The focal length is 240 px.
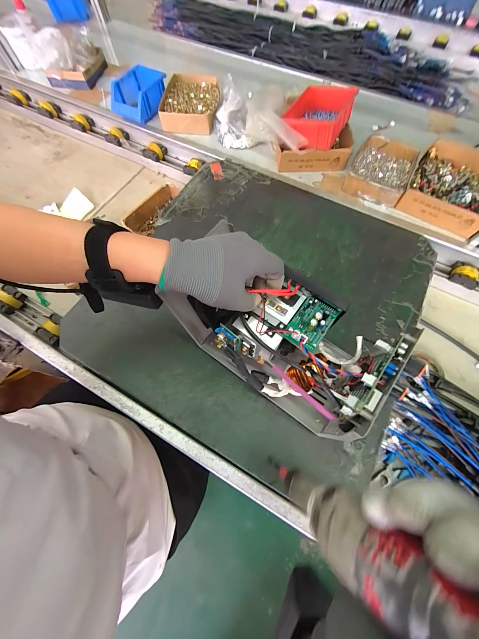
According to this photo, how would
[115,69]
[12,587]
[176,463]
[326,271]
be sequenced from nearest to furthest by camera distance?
1. [12,587]
2. [176,463]
3. [326,271]
4. [115,69]

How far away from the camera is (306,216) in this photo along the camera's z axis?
0.558 metres

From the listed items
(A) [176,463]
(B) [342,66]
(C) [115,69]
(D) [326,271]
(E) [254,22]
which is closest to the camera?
(A) [176,463]

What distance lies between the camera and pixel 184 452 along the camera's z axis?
0.373 m

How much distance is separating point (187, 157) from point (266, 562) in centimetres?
143.7

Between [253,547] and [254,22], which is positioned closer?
[253,547]

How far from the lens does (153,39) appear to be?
0.918 meters

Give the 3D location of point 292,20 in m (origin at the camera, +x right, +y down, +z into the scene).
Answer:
(0.256, -1.435, 1.138)

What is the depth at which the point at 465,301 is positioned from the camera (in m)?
0.557

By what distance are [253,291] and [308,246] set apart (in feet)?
1.035

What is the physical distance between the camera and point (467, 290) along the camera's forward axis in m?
0.548

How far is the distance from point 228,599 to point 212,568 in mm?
104

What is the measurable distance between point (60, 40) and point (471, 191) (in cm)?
121.6

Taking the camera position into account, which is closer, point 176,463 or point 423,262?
point 176,463

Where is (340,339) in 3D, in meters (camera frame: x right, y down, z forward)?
(0.187, 0.037, 0.440)

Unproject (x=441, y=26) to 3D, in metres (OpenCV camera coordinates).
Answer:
(0.882, -1.278, 1.034)

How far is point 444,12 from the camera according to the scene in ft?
3.489

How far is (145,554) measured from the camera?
347 mm

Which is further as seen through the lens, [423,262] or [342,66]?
[342,66]

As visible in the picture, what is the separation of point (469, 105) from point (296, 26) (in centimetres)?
85.2

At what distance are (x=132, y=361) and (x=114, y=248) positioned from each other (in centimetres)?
25.8

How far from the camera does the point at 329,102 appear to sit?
2.058 ft

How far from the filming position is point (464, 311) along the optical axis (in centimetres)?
56.4
